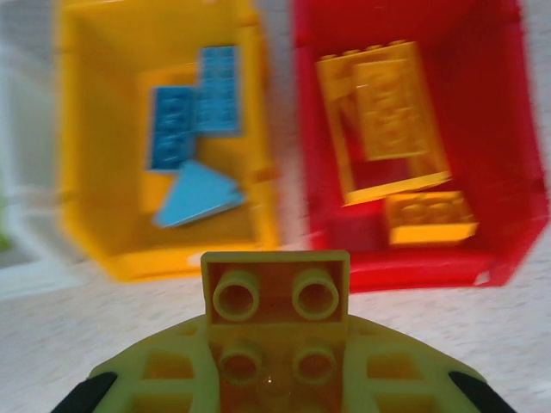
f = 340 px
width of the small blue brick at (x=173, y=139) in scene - 1.2 in
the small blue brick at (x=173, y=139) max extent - 2.5 in
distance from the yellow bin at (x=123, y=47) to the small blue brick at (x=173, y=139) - 2.8 in
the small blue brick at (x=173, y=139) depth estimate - 9.6 in
